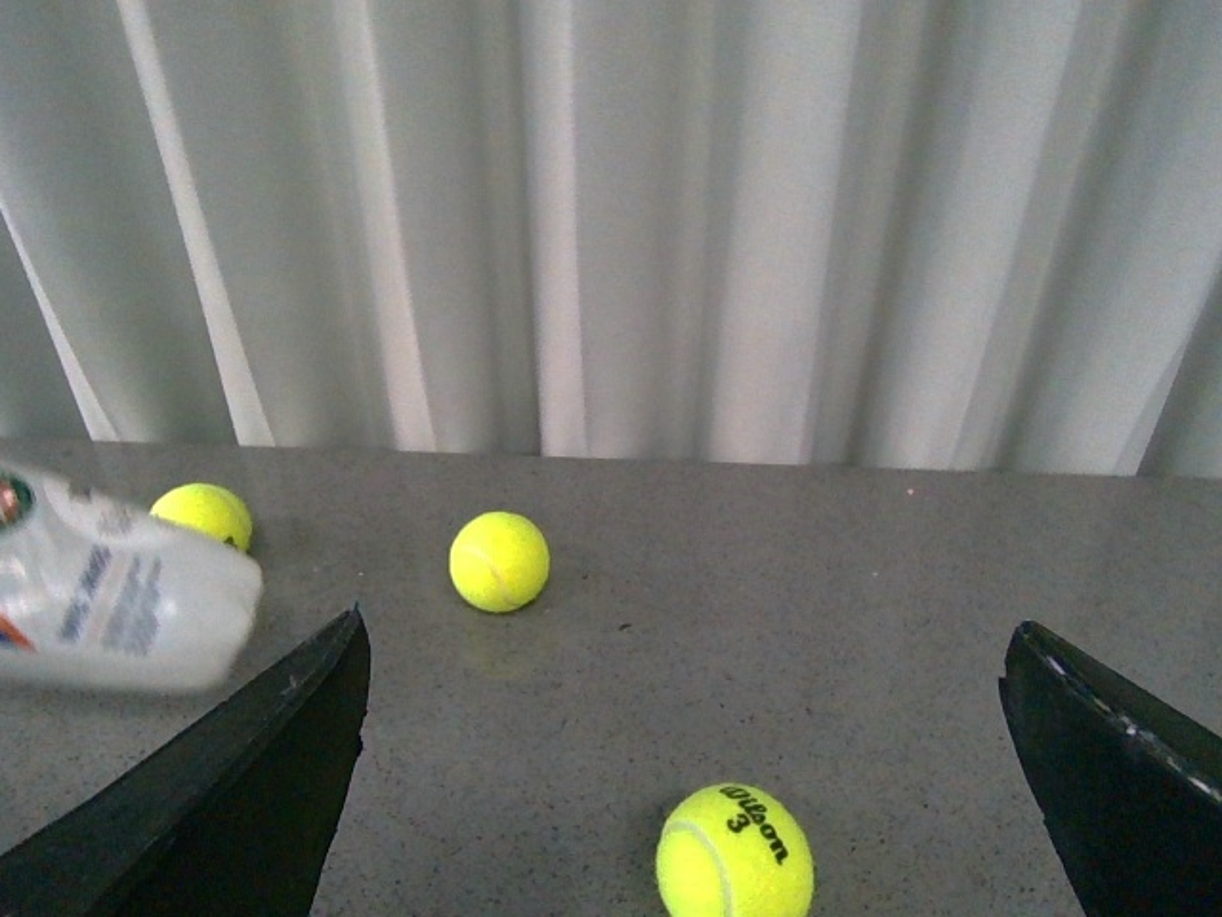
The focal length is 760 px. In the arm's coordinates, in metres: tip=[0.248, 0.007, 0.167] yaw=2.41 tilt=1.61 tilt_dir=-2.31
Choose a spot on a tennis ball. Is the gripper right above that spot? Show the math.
Tennis ball: pixel (736, 858)
Where the gripper would land: below the picture
Gap right in the picture ~ 0.036 m
Gap up in the picture ~ 0.123 m
Picture right, in the arm's axes = (cos(yaw), sin(yaw)) = (cos(2.41), sin(2.41)) = (-0.744, 0.668)
Picture up, in the arm's axes = (-sin(yaw), cos(yaw)) = (-0.668, -0.744)
Move = gap right * picture right + gap up * picture up = 0.036 * (-0.744, 0.668) + 0.123 * (-0.668, -0.744) = (-0.109, -0.067) m
Goal = tip + move = (0.248, 0.007) + (-0.109, -0.067) = (0.139, -0.060) m
Length of the move = sqrt((-0.109)**2 + (-0.067)**2) = 0.128 m
Lined up (within 0.02 m)? 0.128 >= 0.02, so no
